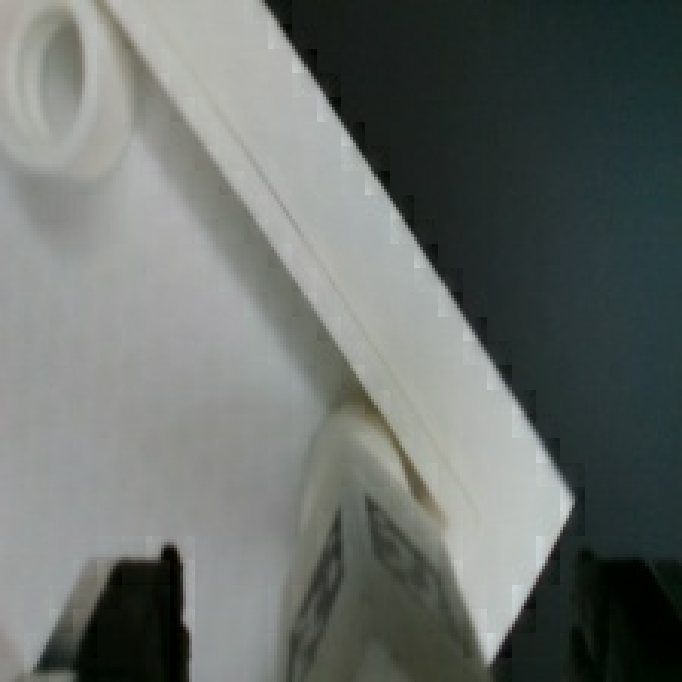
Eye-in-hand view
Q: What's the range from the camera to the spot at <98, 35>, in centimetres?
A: 12.7cm.
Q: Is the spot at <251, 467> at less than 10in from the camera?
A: Yes.
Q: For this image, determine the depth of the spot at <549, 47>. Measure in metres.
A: 0.157m.
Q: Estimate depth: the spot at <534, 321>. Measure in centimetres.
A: 16.3cm.
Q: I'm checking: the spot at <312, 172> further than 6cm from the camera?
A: Yes.
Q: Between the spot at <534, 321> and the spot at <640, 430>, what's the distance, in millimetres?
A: 44mm.
